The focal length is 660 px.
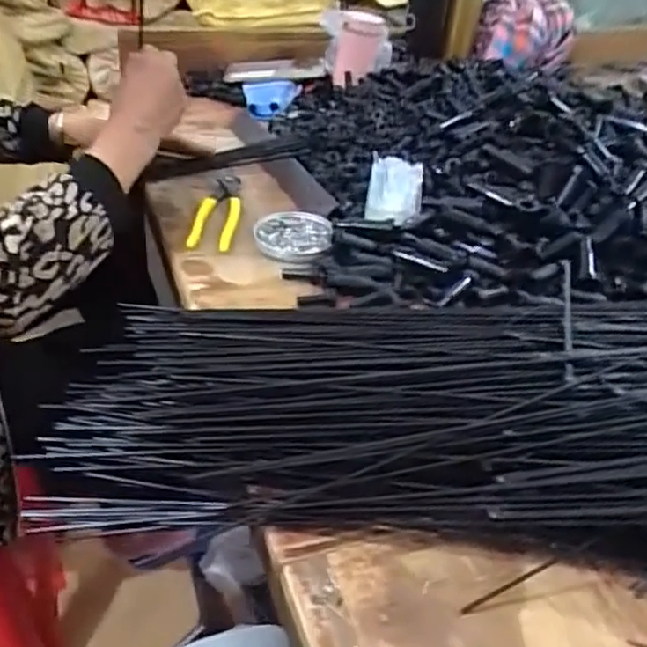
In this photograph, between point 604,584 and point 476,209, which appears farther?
point 476,209

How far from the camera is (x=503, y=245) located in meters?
0.71

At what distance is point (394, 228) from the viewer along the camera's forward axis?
702 mm

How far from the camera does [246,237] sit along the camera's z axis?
722 millimetres

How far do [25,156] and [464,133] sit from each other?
579mm

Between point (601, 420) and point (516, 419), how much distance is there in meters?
0.06

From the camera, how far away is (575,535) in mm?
419

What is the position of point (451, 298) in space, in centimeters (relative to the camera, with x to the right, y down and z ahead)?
(12.4, -2.4, 65.0)

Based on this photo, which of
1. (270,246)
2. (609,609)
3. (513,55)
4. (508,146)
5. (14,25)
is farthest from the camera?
(14,25)

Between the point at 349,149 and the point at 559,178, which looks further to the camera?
the point at 349,149

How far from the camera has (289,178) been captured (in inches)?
32.40

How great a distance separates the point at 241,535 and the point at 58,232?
0.59 m

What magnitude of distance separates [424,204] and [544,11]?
62.8cm

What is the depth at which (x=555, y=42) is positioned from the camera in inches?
45.28

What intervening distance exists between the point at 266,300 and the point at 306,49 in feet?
2.16

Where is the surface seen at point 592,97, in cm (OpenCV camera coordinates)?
(34.7, -29.3, 86.8)

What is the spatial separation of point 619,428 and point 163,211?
1.726 feet

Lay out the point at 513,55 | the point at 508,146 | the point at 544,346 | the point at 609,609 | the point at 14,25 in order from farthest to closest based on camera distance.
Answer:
1. the point at 14,25
2. the point at 513,55
3. the point at 508,146
4. the point at 544,346
5. the point at 609,609

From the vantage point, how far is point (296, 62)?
3.597ft

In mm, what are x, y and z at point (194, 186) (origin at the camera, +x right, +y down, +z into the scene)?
(-162, -173, 819)

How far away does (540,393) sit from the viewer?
468 mm

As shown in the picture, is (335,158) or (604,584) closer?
(604,584)

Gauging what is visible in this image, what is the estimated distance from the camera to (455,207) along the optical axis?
2.339 ft
